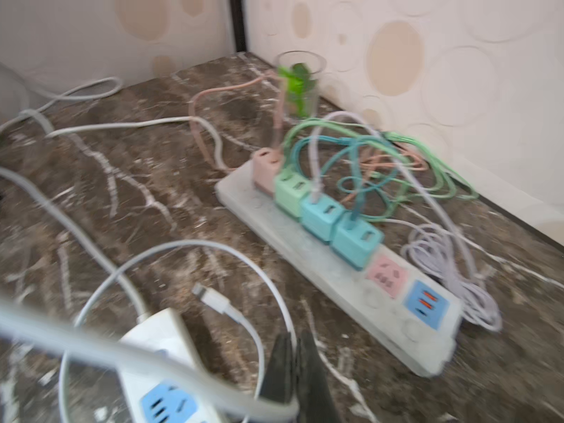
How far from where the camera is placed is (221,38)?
64.0 cm

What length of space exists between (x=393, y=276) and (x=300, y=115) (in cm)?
30.7

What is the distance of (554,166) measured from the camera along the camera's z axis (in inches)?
11.55

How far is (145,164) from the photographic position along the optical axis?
1.237 feet

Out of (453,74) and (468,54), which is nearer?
(468,54)

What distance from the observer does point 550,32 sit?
0.247 metres

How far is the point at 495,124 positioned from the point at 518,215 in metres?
0.135

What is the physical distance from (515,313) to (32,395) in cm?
47.4

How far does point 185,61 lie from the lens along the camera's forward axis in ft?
2.028

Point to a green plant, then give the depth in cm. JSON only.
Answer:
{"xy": [299, 86], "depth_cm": 38.6}

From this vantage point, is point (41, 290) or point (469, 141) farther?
point (469, 141)

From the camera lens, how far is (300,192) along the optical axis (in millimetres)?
246

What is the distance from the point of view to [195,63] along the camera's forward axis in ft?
2.094

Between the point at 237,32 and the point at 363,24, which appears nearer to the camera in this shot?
the point at 363,24

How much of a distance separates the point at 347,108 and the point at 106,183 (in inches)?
17.82

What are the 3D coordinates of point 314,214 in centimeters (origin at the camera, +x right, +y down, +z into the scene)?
(3.4, 0.3, 23.6)

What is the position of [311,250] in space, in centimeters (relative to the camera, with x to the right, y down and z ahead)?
(3.3, 4.0, 25.9)

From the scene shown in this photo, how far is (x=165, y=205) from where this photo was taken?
1.091ft

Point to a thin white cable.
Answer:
(256, 268)
